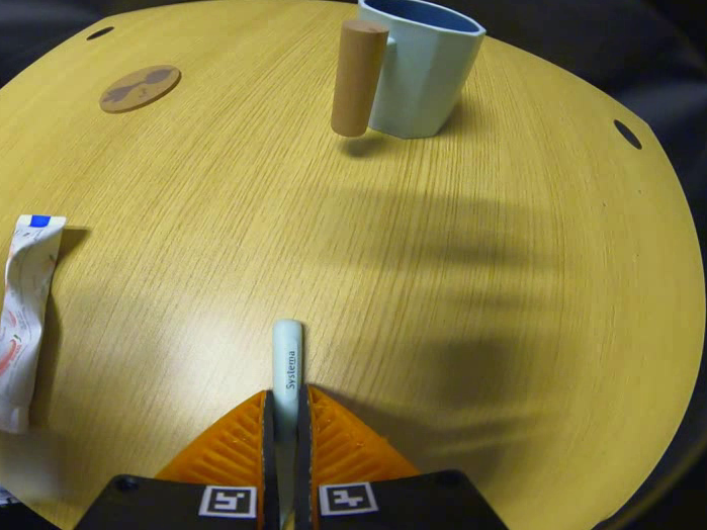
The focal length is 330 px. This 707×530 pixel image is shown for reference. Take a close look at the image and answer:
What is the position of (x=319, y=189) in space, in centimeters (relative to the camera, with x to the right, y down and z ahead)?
(-1.9, -4.9, 18.2)

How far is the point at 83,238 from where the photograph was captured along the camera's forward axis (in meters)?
0.150

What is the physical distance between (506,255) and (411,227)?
0.209ft

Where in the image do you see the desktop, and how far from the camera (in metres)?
(446, 274), 0.172 metres

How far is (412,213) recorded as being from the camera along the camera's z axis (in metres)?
0.184

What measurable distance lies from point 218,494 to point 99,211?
0.197 metres

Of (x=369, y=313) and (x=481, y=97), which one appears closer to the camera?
(x=369, y=313)

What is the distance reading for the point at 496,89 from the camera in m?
0.260

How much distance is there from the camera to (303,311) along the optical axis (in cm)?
15.5

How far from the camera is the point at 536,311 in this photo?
17.2cm

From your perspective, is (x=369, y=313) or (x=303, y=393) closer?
(x=303, y=393)

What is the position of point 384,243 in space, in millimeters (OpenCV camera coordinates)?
(17, -13, 174)

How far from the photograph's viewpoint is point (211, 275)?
0.508 feet

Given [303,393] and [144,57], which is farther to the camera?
[144,57]

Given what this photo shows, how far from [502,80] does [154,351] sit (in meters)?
0.410

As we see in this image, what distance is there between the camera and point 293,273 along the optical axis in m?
0.162

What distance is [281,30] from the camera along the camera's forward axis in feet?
0.867

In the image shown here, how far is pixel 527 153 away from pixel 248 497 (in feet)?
0.948
